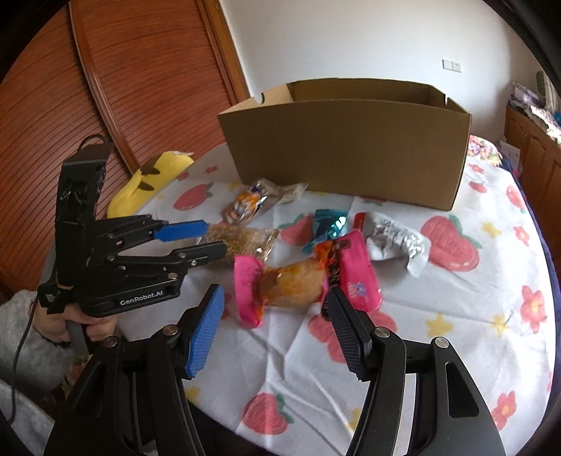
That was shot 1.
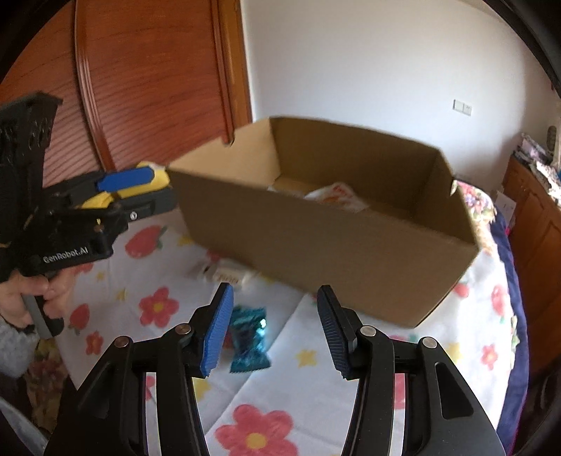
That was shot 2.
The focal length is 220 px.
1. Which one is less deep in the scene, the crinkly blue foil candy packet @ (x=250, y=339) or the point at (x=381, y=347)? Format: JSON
{"value": "point at (x=381, y=347)"}
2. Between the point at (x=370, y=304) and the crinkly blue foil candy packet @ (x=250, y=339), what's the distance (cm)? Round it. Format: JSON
{"value_cm": 12}
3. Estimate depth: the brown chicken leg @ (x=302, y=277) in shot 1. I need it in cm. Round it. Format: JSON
{"value_cm": 16}
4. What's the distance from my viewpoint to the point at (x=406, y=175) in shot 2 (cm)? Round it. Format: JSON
{"value_cm": 29}
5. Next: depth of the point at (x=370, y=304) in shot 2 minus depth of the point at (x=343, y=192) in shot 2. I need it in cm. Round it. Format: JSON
{"value_cm": -16}
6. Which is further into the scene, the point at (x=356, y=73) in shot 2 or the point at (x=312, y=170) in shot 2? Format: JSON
{"value": "point at (x=356, y=73) in shot 2"}
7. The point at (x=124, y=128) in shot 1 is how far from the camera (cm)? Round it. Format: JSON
{"value_cm": 58}
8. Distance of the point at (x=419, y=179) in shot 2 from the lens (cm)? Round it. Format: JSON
{"value_cm": 28}
